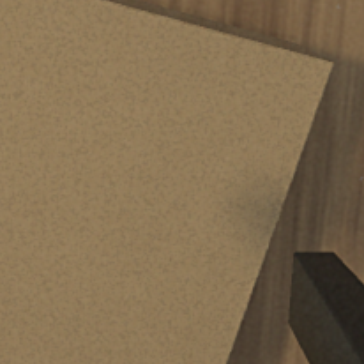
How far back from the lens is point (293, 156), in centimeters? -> The range from the camera to point (293, 156) is 26.7 centimeters.
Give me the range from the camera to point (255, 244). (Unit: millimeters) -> Measured from the camera, point (255, 244) is 277 millimeters away.
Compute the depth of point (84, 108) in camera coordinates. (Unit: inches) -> Seen from the camera, point (84, 108) lies at a depth of 10.0 inches.
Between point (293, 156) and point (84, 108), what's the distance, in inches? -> Point (84, 108) lies at a distance from point (293, 156) of about 3.1 inches.
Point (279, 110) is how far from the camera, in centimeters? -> The z-distance from the camera to point (279, 110) is 26.1 centimeters.
